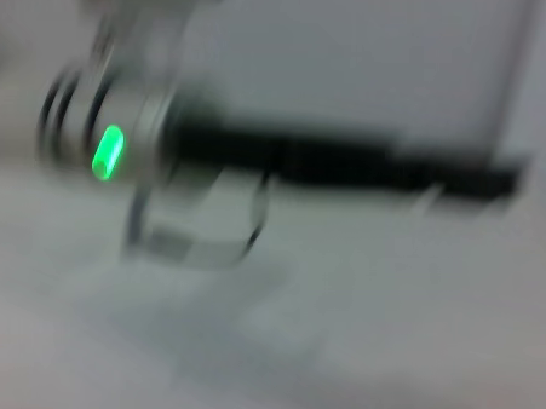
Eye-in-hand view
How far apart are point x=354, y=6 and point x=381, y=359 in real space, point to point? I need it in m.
0.378 meters.
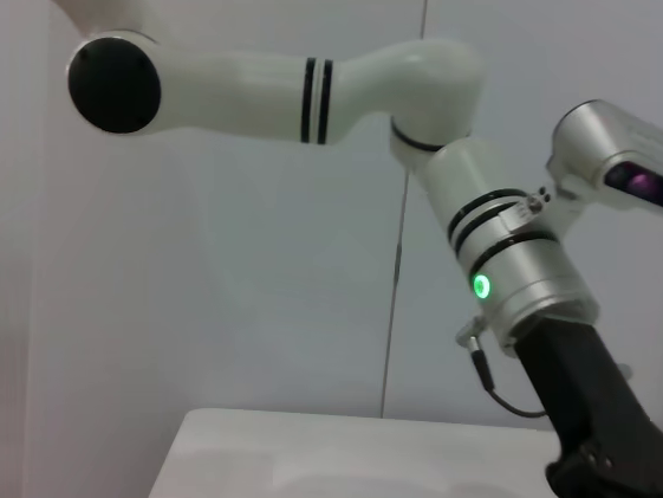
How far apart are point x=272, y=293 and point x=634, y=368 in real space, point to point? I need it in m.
0.437 meters.
